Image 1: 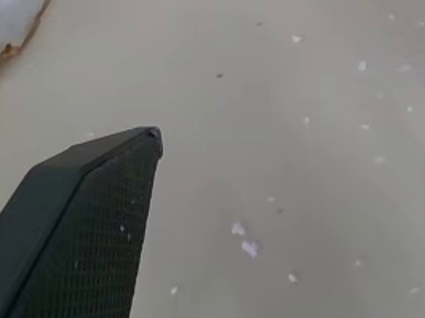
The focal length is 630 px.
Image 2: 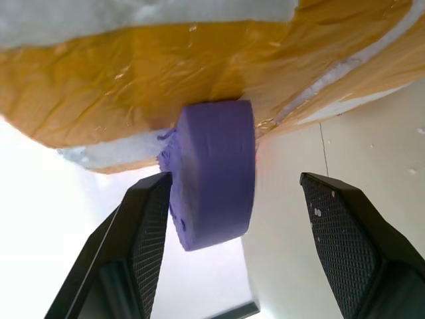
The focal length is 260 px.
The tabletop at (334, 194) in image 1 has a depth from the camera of 21 centimeters.
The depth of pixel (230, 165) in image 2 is 8 centimeters.
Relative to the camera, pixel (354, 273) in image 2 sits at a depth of 7 centimeters.
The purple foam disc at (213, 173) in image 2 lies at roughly 8 centimeters from the camera.
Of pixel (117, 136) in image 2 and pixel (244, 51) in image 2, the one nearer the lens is pixel (244, 51) in image 2.
